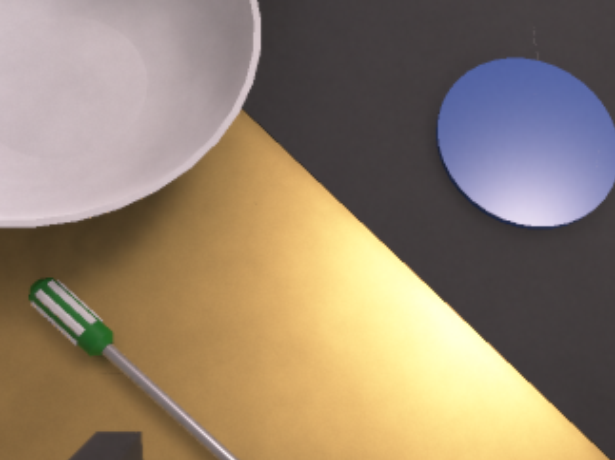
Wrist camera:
Would you say the bowl at column 29, row 42 sits under 27 centimeters away from the camera?
=> nope
Would you say the coaster at column 528, row 143 sits under 20 centimeters away from the camera?
=> nope
Would you say the screwdriver at column 99, row 343 sits under 50 centimeters away from the camera?
=> yep
